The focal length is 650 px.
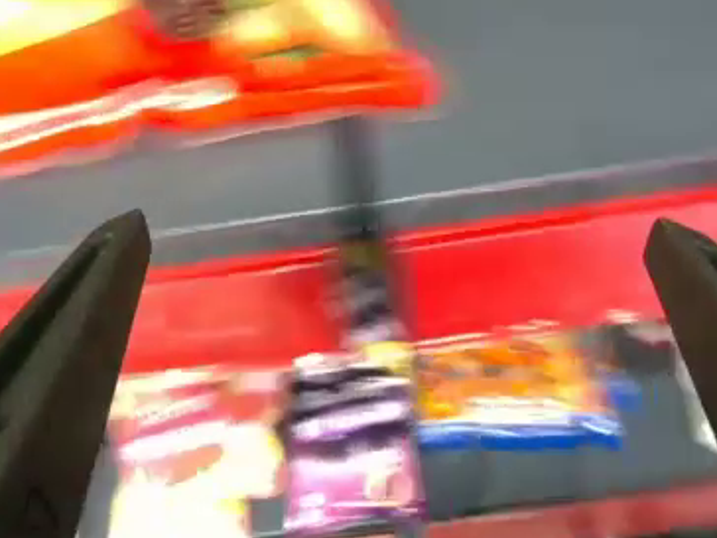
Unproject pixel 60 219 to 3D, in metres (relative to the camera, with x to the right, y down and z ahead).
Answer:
(-0.092, -0.015, 0.198)

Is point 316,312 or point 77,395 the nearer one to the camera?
point 77,395

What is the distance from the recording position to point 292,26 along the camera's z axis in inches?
8.16

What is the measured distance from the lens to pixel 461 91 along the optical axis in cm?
21.0

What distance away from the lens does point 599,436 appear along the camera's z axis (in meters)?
0.54

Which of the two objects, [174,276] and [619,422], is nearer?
[174,276]

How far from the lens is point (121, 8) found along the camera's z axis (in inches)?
8.62

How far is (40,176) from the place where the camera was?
0.21 m

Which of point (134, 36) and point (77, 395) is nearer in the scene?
point (77, 395)

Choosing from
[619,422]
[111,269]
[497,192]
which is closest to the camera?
[111,269]

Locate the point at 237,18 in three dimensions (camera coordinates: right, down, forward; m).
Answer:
(-0.040, -0.083, 0.211)

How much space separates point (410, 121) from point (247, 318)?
0.08 metres

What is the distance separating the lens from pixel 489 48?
0.720 ft

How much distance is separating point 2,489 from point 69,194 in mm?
149

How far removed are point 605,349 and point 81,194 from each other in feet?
1.58

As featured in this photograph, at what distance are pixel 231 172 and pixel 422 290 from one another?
0.07m

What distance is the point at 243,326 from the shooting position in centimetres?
20.1

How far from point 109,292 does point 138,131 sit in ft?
0.39

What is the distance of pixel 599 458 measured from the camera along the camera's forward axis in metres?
0.54

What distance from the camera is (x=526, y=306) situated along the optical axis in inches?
8.03

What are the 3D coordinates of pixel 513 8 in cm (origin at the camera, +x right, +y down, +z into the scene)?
(5.5, -9.3, 23.0)

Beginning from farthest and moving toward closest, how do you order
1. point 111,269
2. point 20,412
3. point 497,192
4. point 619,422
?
1. point 619,422
2. point 497,192
3. point 111,269
4. point 20,412

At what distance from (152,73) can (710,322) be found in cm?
18.0
